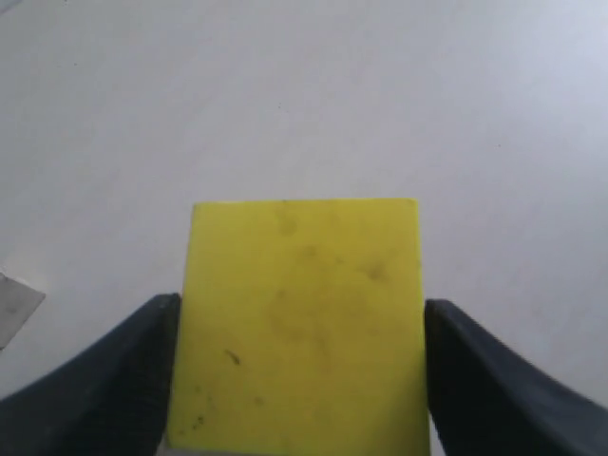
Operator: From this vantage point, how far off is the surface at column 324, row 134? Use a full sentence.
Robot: From where the picture was taken, the surface at column 324, row 134 is about 34.8 cm away.
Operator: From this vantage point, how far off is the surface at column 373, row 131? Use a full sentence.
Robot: From where the picture was taken, the surface at column 373, row 131 is about 34.8 cm away.
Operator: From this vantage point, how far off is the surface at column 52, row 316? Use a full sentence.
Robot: From where the picture was taken, the surface at column 52, row 316 is about 29.8 cm away.
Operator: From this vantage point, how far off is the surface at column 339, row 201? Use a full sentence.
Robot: From where the picture was taken, the surface at column 339, row 201 is about 11.7 cm away.
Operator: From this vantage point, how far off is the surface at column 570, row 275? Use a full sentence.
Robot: From where the picture was taken, the surface at column 570, row 275 is about 30.1 cm away.
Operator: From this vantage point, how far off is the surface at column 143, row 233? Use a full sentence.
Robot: From where the picture was taken, the surface at column 143, row 233 is about 32.0 cm away.
